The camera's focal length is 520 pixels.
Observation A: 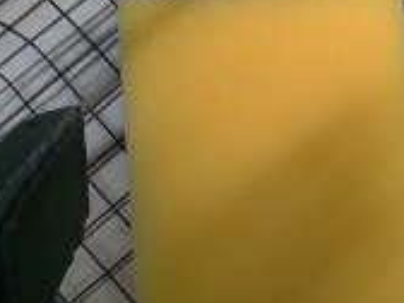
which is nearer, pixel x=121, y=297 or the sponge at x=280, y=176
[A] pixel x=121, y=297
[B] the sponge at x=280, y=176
B
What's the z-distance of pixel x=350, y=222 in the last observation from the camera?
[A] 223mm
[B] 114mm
B
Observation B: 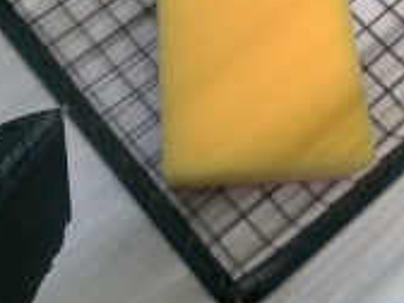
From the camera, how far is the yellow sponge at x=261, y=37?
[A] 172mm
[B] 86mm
A
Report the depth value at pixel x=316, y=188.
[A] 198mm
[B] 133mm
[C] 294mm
A
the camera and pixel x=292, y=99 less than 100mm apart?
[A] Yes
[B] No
B
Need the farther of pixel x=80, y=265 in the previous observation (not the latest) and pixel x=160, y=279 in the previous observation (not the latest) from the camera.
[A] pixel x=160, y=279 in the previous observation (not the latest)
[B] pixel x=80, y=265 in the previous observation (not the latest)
B
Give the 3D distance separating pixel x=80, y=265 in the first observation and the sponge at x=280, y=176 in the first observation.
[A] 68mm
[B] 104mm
A
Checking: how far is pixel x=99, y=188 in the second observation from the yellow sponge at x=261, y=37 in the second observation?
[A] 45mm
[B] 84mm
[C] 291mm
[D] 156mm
B
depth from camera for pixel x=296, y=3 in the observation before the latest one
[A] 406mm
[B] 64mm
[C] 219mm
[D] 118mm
D
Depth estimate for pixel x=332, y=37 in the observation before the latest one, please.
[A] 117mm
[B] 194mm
A
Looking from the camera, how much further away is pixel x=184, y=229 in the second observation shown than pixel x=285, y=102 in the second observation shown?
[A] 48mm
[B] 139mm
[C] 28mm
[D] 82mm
C
